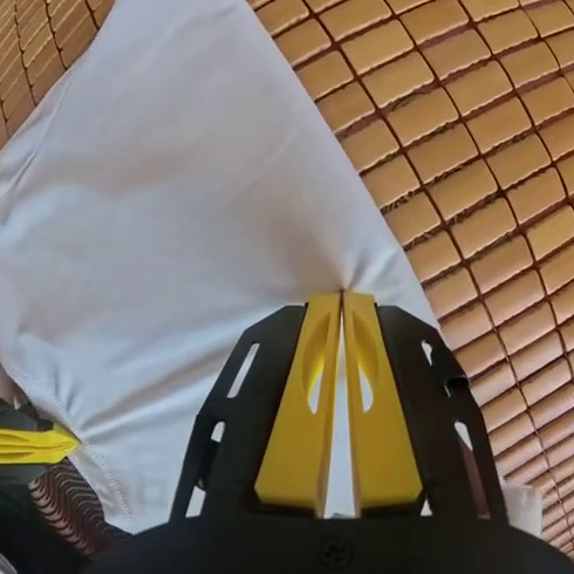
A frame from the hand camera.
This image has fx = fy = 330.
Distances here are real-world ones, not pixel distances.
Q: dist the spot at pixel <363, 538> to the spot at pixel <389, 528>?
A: 0.005 meters
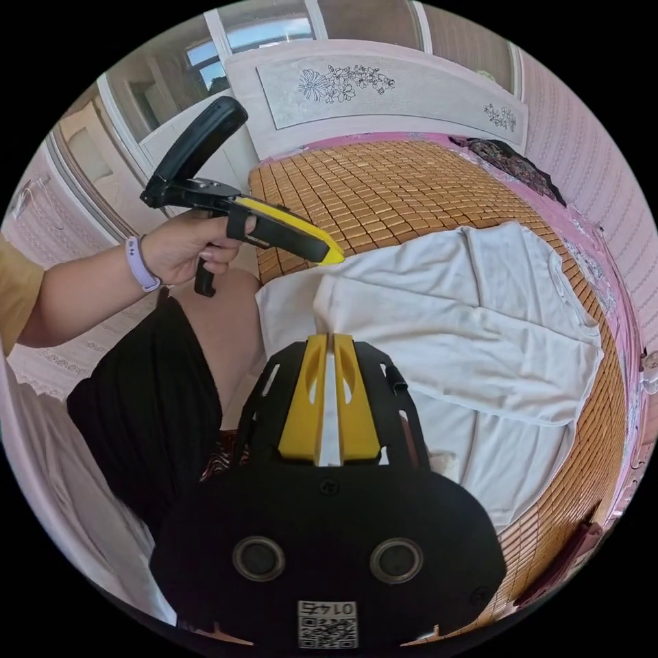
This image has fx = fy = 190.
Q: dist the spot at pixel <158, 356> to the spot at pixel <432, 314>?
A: 0.326 meters
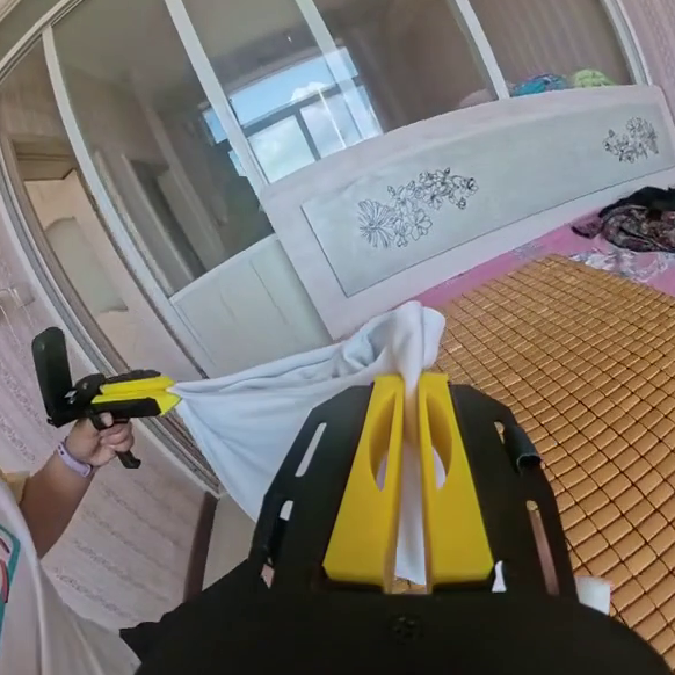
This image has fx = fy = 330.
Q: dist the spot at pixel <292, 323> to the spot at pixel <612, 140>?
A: 1.370 meters
